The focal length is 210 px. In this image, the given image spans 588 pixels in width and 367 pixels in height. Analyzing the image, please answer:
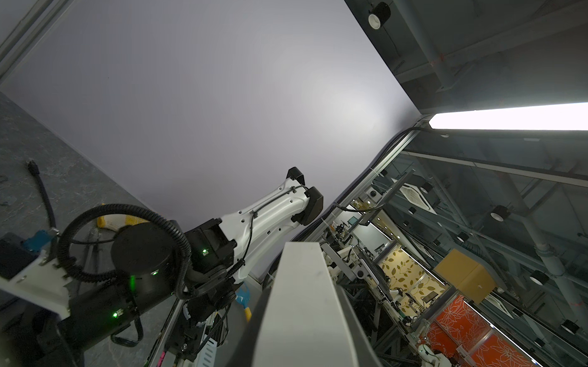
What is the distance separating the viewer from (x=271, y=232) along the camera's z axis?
1.576 ft

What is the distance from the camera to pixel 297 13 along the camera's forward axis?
707 millimetres

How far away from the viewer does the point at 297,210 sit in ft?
1.420

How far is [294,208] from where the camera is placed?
16.46 inches

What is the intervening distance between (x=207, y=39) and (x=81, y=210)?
0.565m

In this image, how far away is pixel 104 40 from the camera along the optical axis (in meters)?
0.629

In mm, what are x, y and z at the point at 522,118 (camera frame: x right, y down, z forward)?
(542, -144, 492)

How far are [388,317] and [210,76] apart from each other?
1.560 meters

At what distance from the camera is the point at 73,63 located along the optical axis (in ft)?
2.057

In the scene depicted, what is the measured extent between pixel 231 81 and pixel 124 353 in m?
0.696

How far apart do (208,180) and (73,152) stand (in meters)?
0.360

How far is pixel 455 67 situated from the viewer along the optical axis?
2.252 metres

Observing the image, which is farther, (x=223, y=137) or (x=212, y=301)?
(x=223, y=137)

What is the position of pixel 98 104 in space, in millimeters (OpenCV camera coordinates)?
(-606, -229, 661)

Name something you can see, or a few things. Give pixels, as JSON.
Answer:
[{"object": "box", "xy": [302, 303]}]

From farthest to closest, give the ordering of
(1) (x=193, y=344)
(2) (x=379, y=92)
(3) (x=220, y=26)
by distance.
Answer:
(2) (x=379, y=92)
(3) (x=220, y=26)
(1) (x=193, y=344)

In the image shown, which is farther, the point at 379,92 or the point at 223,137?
the point at 379,92

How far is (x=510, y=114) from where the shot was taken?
51.9cm
